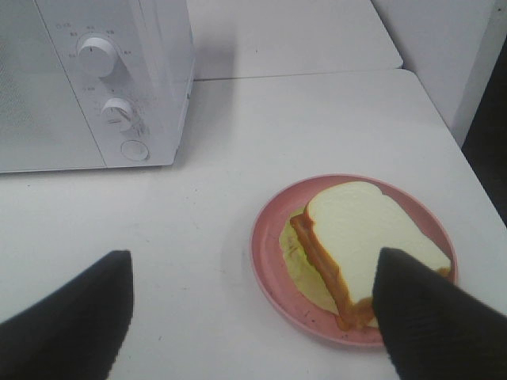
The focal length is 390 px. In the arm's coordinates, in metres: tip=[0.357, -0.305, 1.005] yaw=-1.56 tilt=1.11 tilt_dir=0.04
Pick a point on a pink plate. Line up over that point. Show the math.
Pink plate: at (265, 253)
Going straight down, the gripper lands: below the picture
Error right in the picture ≈ 0.004 m
Error up in the picture ≈ 0.171 m
Picture right, in the arm's axes = (cos(yaw), sin(yaw)) = (cos(-1.56), sin(-1.56)) = (0.011, -1.000)
Picture up, in the arm's axes = (-sin(yaw), cos(yaw)) = (1.000, 0.011)
Move = error right * picture right + error up * picture up = 0.004 * (0.011, -1.000) + 0.171 * (1.000, 0.011) = (0.171, -0.002) m
Target = tip + move = (0.357, -0.305) + (0.171, -0.002) = (0.528, -0.307) m
Length of the move = sqrt(0.171^2 + (-0.002)^2) = 0.171 m
Already lined up (within 0.02 m)? 0.171 >= 0.02, so no
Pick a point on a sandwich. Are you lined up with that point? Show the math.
Sandwich: at (367, 241)
Going straight down, the gripper lands: below the picture
Error right in the picture ≈ 0.104 m
Error up in the picture ≈ 0.155 m
Picture right, in the arm's axes = (cos(yaw), sin(yaw)) = (cos(-1.56), sin(-1.56)) = (0.011, -1.000)
Picture up, in the arm's axes = (-sin(yaw), cos(yaw)) = (1.000, 0.011)
Move = error right * picture right + error up * picture up = 0.104 * (0.011, -1.000) + 0.155 * (1.000, 0.011) = (0.156, -0.102) m
Target = tip + move = (0.357, -0.305) + (0.156, -0.102) = (0.513, -0.407) m
Length of the move = sqrt(0.156^2 + (-0.102)^2) = 0.186 m
Lined up (within 0.02 m)? 0.186 >= 0.02, so no
